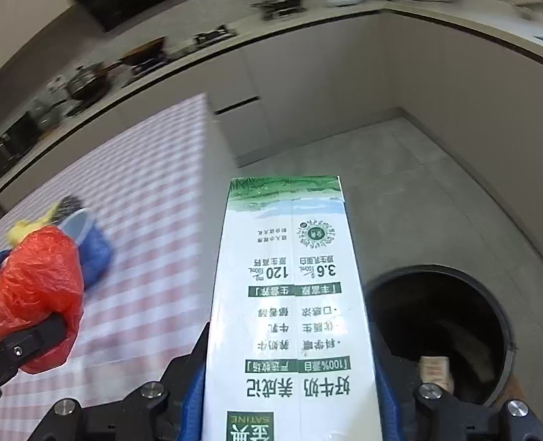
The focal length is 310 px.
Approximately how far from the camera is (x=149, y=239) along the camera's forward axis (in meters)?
0.306

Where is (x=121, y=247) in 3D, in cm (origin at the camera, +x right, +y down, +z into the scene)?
(-16.5, 2.7, 31.3)

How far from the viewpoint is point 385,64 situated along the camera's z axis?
165.7 centimetres

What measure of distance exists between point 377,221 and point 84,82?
195.9 cm

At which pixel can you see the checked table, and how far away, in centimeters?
(144,226), 32.7 centimeters

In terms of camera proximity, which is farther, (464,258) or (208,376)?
(464,258)

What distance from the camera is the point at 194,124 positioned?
495mm

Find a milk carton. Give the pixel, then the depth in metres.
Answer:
[293,332], 0.088 metres

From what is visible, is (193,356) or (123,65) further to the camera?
(123,65)

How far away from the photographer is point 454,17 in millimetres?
918

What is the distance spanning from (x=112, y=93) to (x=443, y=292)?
193.2 centimetres

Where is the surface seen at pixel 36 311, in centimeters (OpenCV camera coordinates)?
(-12.3, 4.3, 12.2)

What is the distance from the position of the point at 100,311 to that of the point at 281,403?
0.815ft

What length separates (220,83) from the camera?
1618 mm

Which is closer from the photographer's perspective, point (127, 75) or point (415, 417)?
point (415, 417)

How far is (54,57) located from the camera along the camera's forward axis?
1662 mm

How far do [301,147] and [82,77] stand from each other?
61.67 inches

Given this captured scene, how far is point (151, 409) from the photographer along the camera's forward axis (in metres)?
0.063

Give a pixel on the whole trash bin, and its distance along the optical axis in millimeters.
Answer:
(506, 332), 292 millimeters

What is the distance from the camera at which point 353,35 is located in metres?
1.511
